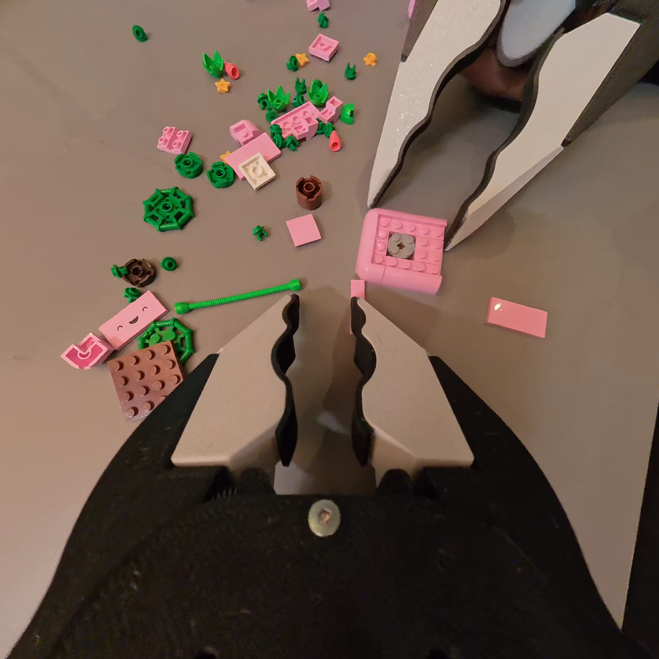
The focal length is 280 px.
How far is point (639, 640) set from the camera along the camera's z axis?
126 millimetres

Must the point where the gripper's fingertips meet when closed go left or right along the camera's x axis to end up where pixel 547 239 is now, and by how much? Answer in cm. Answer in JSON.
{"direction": "right", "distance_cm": 13.6}

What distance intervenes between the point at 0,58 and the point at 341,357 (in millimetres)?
312

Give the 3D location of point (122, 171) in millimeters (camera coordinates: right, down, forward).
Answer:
(-130, -99, 174)

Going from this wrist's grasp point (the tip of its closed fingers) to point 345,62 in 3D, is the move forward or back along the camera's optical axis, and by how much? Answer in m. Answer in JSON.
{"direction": "forward", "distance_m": 0.049}

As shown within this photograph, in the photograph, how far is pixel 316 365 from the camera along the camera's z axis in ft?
0.491

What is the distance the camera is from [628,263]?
170 millimetres

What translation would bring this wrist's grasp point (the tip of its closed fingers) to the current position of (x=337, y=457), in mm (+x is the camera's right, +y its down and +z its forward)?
(4, 79, -13)

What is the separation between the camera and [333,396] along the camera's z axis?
14.6 cm

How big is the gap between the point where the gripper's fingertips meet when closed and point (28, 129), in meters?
0.228

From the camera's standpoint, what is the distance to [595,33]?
109 millimetres

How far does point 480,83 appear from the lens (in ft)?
0.560

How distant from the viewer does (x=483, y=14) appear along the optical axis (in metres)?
0.115

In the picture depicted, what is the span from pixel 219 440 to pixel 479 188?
17.0cm

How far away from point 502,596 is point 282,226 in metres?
0.172

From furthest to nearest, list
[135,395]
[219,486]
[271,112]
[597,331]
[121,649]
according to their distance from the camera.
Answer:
[271,112], [597,331], [135,395], [219,486], [121,649]

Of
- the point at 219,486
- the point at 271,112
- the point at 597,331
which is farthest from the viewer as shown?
the point at 271,112

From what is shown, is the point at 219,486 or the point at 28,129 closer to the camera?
the point at 219,486

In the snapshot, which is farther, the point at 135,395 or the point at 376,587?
the point at 135,395

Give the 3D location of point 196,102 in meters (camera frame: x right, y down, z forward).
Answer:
(-0.090, -0.155, 0.189)

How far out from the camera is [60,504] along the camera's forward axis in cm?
13.0

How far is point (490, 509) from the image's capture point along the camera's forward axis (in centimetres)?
5.5

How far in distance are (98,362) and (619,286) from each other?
294 millimetres

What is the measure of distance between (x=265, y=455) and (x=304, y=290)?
0.107 metres

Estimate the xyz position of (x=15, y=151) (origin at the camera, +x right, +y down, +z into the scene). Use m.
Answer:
(-0.198, -0.112, 0.175)
